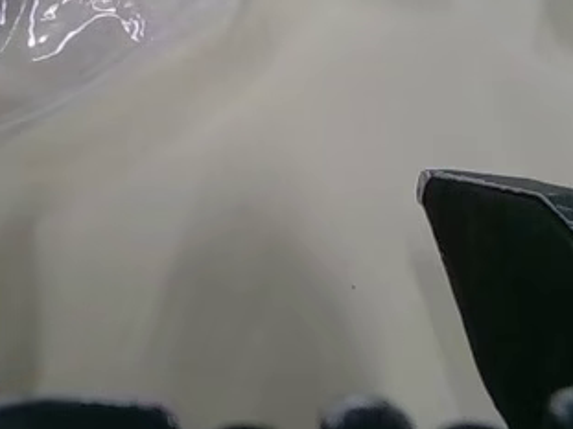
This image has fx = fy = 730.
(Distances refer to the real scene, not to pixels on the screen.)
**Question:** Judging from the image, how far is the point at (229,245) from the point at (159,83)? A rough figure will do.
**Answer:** 4 cm

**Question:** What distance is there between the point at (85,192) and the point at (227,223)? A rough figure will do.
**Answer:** 3 cm

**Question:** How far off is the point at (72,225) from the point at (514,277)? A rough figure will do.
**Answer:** 7 cm

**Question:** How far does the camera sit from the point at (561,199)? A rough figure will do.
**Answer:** 8 cm

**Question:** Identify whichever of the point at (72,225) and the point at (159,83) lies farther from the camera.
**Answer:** the point at (159,83)

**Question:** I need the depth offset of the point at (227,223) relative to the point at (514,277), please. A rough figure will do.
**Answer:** 5 cm

